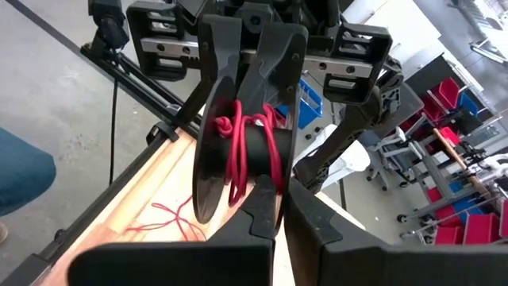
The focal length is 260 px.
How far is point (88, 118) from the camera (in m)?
1.356
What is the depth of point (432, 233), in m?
2.981
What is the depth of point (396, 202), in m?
3.617
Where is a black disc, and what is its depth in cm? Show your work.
Location: (209, 173)
Edge pixels: (203, 223), (220, 81)
Size in the image = √((220 − 203)² + (223 − 81)²) = 143 px
True size ≈ 6.6 cm
Depth = focal length × true size ÷ size in the image = 260 × 6.6 ÷ 143 = 12.0 cm
